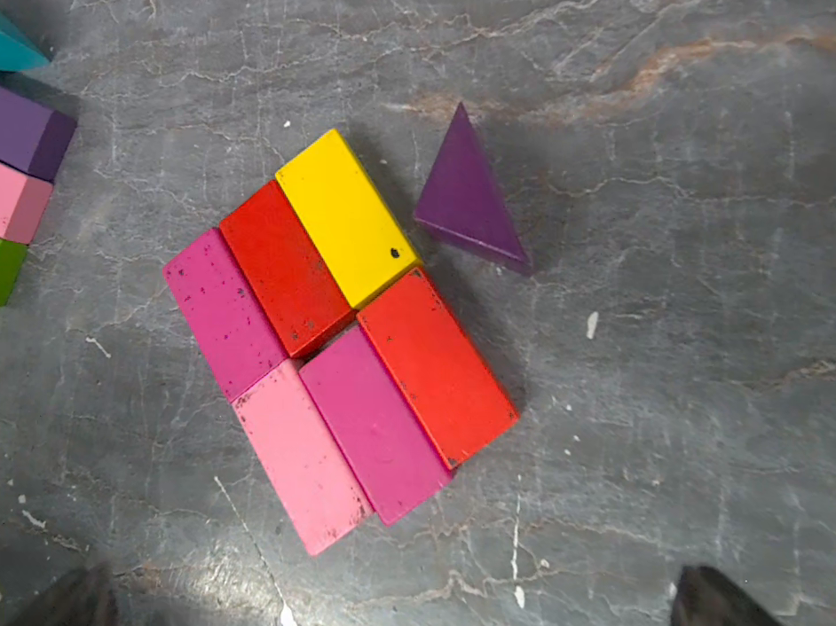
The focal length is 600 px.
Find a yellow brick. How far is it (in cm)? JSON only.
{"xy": [366, 251], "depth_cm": 22.1}
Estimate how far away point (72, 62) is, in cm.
29.1
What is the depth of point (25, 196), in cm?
27.1
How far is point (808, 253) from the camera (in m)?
0.195
